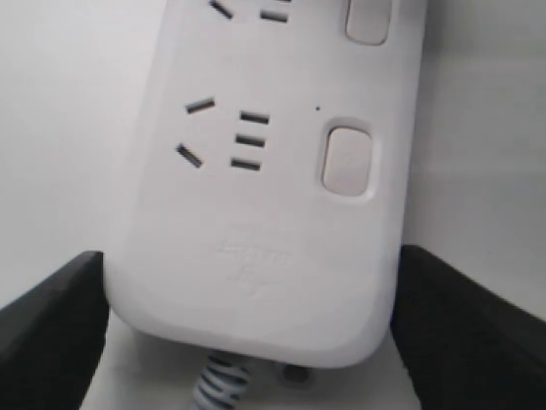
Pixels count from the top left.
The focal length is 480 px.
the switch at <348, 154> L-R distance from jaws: 2.3 cm to the right.
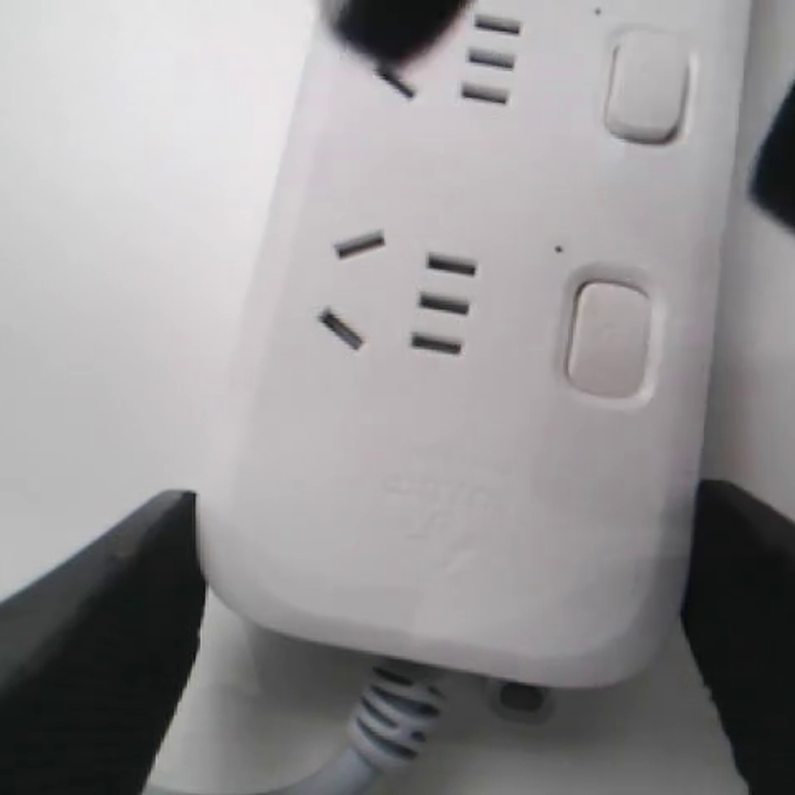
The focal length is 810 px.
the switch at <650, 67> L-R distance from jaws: 3.1 cm to the right.
